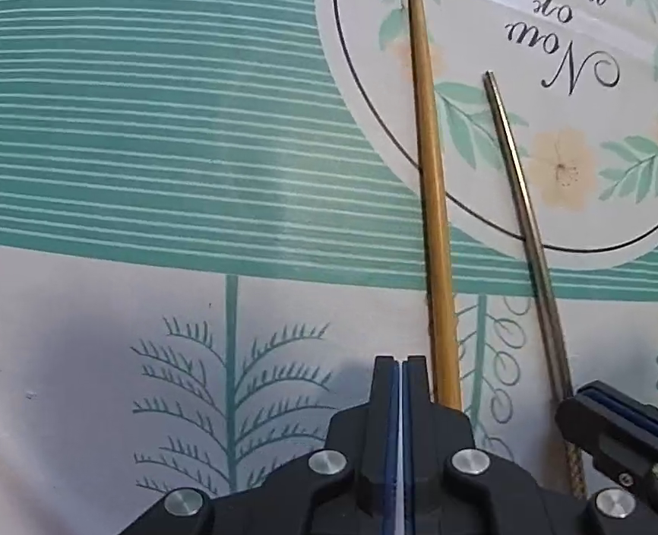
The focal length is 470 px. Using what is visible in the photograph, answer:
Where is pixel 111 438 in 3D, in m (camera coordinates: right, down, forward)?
(-0.071, 0.054, 0.132)

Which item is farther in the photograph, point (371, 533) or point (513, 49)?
point (513, 49)

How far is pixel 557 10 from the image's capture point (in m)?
0.156

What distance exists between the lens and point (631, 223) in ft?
0.525

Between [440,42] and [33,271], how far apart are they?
157 millimetres

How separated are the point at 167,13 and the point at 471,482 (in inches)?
6.24

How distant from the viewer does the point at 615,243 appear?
0.519 feet

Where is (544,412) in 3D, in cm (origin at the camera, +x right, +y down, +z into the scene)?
(7.7, 5.4, 15.3)

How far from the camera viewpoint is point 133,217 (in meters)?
0.134

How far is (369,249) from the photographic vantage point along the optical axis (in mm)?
144

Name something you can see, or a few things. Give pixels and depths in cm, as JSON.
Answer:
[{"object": "wooden chopstick", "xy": [435, 236], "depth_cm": 14.5}]

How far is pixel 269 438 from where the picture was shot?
0.139m

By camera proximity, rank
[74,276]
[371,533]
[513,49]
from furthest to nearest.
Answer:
[513,49], [74,276], [371,533]

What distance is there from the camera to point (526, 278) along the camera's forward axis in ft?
0.499

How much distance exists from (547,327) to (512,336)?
0.048ft

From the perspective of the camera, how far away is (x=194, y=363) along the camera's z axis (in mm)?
136

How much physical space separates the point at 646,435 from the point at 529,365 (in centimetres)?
5.0

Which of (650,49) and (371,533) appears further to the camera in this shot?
(650,49)
